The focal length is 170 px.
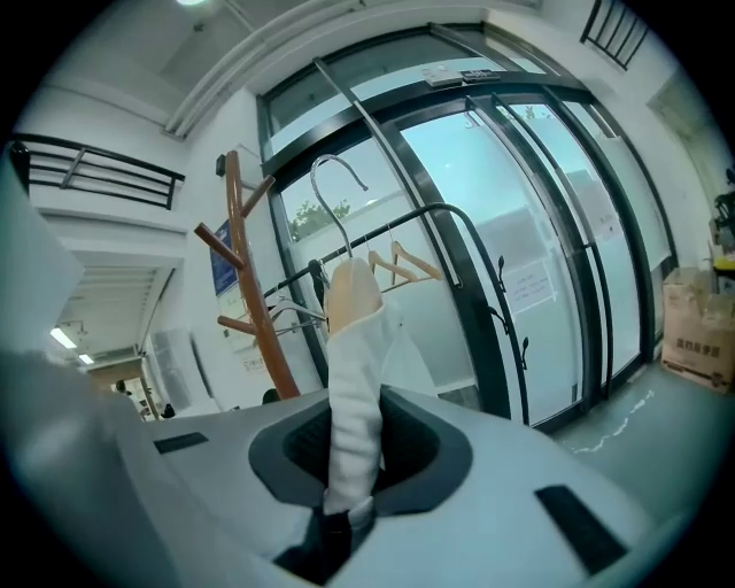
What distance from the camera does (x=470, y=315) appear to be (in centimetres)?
86.0

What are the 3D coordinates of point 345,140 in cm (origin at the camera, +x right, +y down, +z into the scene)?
(-17.0, -121.4, 104.6)

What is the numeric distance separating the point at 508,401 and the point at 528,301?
0.622 meters

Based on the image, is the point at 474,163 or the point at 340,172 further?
the point at 340,172

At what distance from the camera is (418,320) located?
3.086 ft

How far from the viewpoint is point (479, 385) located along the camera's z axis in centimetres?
85.7

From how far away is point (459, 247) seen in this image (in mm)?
856

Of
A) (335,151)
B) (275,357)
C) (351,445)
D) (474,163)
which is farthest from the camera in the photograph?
(335,151)

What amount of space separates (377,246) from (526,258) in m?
0.879

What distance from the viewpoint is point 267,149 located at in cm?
118.2

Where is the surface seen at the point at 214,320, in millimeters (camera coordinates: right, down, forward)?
(-1125, 158, 1027)

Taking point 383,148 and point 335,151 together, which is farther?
point 335,151

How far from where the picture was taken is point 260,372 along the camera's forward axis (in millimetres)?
945

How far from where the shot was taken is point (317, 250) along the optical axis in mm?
1155

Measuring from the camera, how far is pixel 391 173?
1.007 m

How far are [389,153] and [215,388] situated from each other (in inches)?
88.76

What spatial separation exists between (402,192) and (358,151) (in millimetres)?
530

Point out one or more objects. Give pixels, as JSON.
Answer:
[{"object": "smooth wooden hanger", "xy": [350, 300]}]
